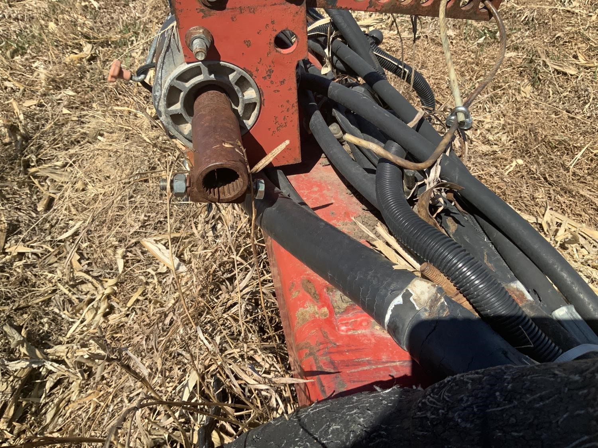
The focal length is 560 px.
Prompt: How far from the camera would you say the black rubber hose @ (384, 291) is? (in mm) Number only.
Response: 498

Prompt: How far from the camera would you say the spot at pixel (560, 104) is? (in mm) Number only.
Response: 1056

Prompt: How far from the camera would you say the dry leaf @ (163, 255) is? (in mm) Number only.
Response: 837

Prompt: How far from the camera would you say the red tongue of planter @ (329, 313) is? (in mm) Number only.
Response: 578

Prompt: How far from the camera would you say the flanged hub @ (198, 82) is? (in mm) Number only.
Response: 629

